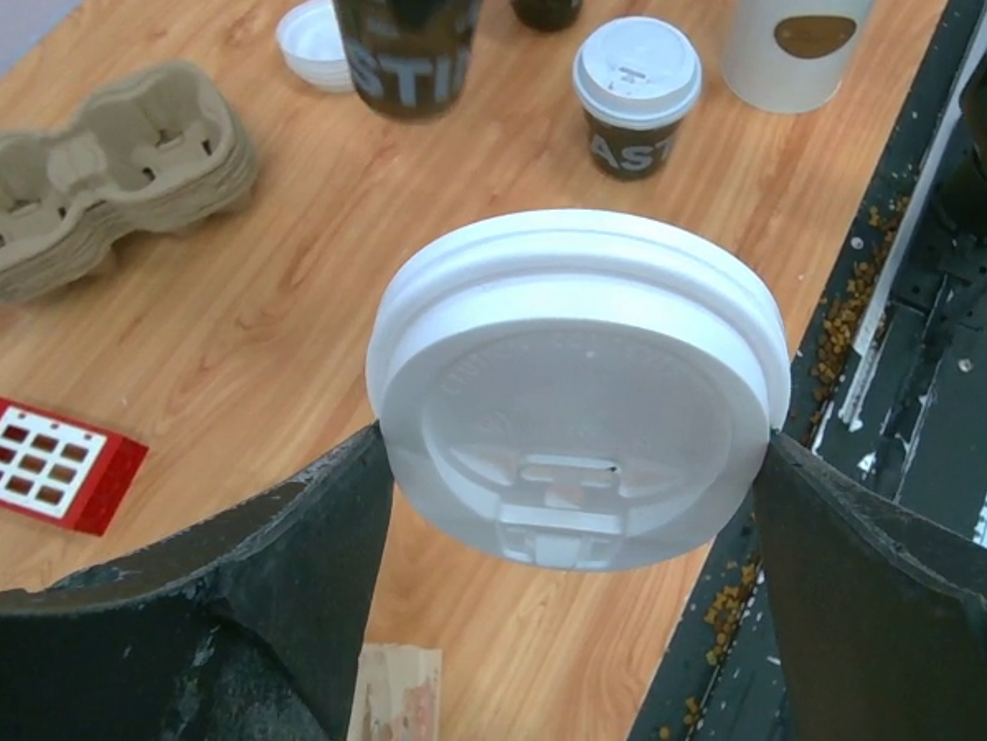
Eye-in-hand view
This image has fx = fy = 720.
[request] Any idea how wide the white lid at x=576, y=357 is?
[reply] 7.9 centimetres
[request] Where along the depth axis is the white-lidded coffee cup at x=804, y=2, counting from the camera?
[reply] 49.8 centimetres
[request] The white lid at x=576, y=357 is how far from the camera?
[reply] 12.2 centimetres
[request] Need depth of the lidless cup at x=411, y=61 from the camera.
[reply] 37.6 centimetres
